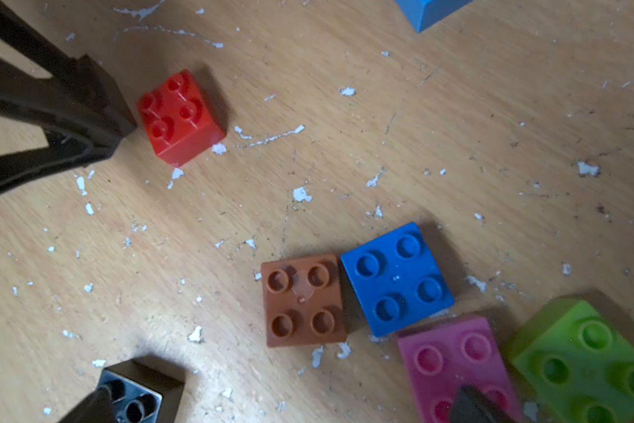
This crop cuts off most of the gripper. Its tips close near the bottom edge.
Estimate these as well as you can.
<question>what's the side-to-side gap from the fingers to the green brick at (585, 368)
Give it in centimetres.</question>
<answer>right: 10.2 centimetres</answer>
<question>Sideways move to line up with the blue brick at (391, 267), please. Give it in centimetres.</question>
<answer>right: 4.4 centimetres</answer>
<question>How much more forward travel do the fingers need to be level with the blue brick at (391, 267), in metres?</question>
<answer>approximately 0.049 metres</answer>
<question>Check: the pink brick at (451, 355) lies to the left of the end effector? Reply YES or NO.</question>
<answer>NO</answer>
